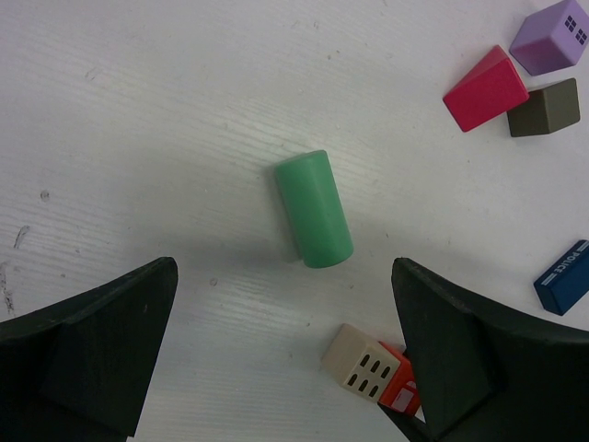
- Horizontally speaking, is the magenta block located at (550, 41) between the green cylinder located at (306, 180) and the right edge of the image?
- Yes.
- If a reach ended at the green cylinder located at (306, 180) instead of the olive block located at (550, 110), which way must the arm go to fix it, right or left?
- Right.
- In the camera image, which one lacks the other on its right side: the tan cube located at (359, 363) or the olive block located at (550, 110)?
- The olive block.
- If this picture were rotated 180 degrees, would the tan cube located at (359, 363) end up to the right or left of the magenta block located at (550, 41)?
- Right.
- If a background remover erased everything farther away than the nearer of the green cylinder located at (306, 180) and the blue block located at (563, 284), would the green cylinder located at (306, 180) be erased?
- No.
